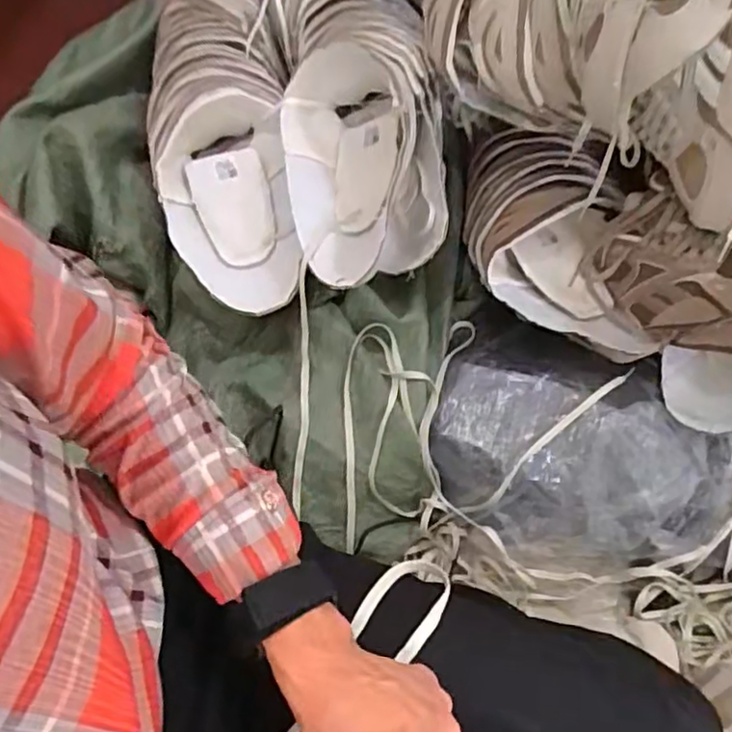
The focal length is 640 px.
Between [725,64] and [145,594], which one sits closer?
[145,594]

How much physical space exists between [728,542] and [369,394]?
44.4cm

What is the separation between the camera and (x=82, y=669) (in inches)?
7.98

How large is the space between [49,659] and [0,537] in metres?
0.043

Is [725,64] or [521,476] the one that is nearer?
[725,64]

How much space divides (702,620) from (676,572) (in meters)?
0.066

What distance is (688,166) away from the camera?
0.578 metres

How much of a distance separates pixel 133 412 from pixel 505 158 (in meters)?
0.590

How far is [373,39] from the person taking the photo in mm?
686

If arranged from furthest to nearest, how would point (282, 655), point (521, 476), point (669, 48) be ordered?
point (521, 476), point (669, 48), point (282, 655)

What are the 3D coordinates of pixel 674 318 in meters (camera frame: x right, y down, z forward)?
(0.309, -0.044, 0.635)

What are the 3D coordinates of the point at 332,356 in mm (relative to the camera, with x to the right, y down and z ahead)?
(-36, -6, 723)

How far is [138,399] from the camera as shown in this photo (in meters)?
0.324

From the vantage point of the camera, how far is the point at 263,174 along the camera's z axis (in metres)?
0.751

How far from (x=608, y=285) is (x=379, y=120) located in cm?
30.0

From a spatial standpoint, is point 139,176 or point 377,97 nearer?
point 377,97

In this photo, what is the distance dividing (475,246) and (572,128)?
0.152 meters

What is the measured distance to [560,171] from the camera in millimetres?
729

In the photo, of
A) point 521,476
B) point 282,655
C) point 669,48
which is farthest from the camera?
point 521,476

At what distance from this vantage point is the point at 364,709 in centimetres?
29.2

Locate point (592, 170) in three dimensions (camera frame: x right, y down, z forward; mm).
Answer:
(250, -208, 720)

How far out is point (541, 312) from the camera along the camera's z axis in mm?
675

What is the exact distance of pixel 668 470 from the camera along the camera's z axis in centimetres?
66.8
